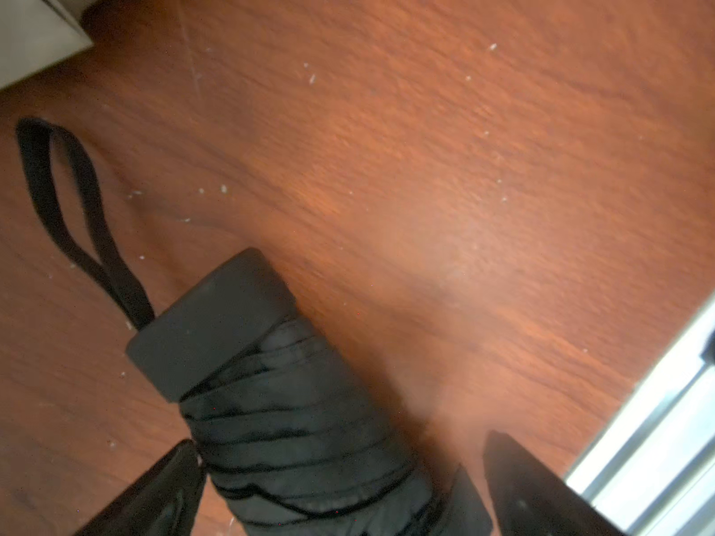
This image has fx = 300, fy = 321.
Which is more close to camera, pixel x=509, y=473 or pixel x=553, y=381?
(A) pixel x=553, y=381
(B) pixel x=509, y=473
(B) pixel x=509, y=473
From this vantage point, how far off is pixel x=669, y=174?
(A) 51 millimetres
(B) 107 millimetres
(B) 107 millimetres
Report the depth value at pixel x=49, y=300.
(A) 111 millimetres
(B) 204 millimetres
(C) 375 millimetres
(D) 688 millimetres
(A) 111 millimetres
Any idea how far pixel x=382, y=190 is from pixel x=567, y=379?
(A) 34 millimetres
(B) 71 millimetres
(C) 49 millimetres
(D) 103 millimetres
(D) 103 millimetres
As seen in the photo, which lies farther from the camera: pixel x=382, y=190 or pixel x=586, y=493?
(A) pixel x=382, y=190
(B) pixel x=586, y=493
(B) pixel x=586, y=493
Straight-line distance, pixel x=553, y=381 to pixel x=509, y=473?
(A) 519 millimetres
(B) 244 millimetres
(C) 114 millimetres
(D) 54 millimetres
(D) 54 millimetres
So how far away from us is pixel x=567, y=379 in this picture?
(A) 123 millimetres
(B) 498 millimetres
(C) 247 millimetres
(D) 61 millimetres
(A) 123 millimetres
